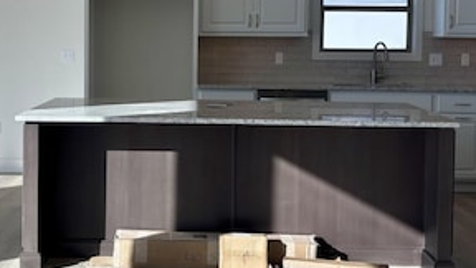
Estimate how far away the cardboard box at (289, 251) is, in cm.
453.1
